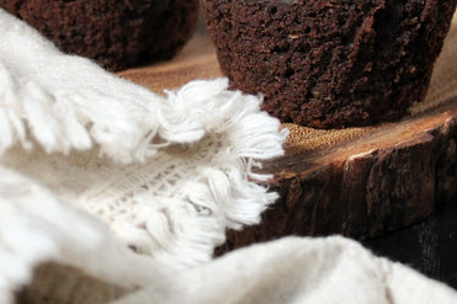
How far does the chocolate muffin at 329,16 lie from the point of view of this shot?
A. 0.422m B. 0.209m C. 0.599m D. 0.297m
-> A
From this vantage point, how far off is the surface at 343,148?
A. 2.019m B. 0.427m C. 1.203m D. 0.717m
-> B
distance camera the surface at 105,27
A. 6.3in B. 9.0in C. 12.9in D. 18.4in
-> D
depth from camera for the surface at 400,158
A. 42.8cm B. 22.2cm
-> A
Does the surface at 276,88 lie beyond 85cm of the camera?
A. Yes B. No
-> B
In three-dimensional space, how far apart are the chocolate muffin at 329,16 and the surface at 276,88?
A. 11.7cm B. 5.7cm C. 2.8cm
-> C
